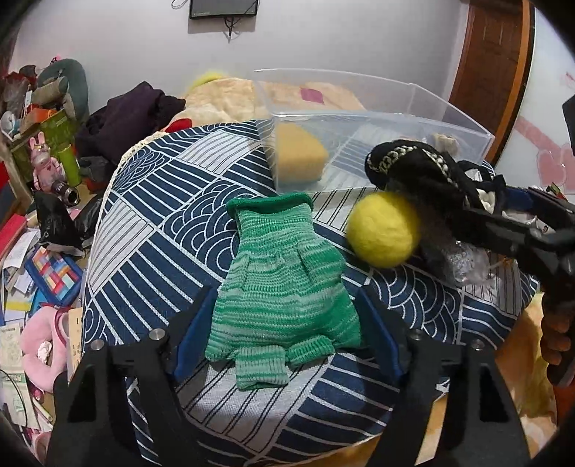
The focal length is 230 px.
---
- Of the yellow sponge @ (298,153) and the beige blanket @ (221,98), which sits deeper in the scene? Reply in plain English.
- Checking the yellow sponge @ (298,153) against the beige blanket @ (221,98), the farther from the camera turns out to be the beige blanket.
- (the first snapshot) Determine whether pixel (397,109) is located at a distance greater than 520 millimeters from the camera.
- No.
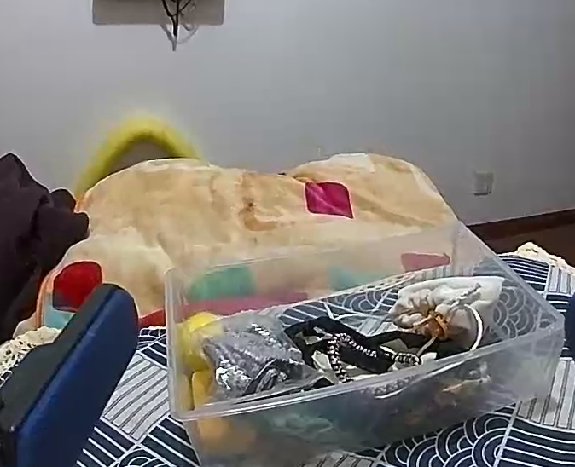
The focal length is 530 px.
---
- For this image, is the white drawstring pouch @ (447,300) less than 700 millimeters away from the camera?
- Yes.
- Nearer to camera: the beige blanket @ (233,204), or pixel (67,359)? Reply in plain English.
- The beige blanket @ (233,204) and pixel (67,359) differ in depth, and the closer of them is pixel (67,359).
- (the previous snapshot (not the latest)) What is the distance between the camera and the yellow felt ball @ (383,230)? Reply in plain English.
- The picture puts the yellow felt ball @ (383,230) at a depth of 119 millimeters.
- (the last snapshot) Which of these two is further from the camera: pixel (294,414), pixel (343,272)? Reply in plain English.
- Of pixel (294,414) and pixel (343,272), the one sitting further away is pixel (343,272).
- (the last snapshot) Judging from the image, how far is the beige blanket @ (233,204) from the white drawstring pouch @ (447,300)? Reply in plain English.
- The estimated distance from the white drawstring pouch @ (447,300) to the beige blanket @ (233,204) is 596 millimeters.
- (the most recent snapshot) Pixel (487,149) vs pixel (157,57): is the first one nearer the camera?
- No.
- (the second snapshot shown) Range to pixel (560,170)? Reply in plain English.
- Pixel (560,170) lies at roughly 2089 millimeters from the camera.
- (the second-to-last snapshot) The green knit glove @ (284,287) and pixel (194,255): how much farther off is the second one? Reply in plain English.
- With the green knit glove @ (284,287) set to zero depth, pixel (194,255) sits at 37 millimeters.
